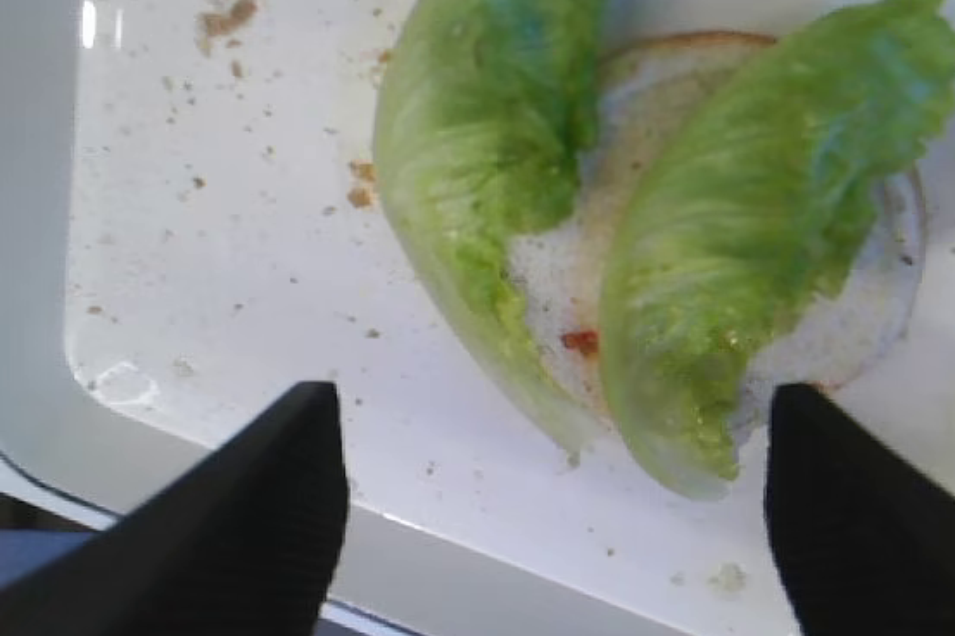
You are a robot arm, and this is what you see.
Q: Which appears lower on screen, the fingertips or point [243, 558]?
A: point [243, 558]
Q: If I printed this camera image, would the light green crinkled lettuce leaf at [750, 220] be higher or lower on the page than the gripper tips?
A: higher
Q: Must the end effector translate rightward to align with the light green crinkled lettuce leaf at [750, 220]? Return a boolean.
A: true
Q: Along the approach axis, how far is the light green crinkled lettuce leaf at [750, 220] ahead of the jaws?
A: ~4.0 centimetres
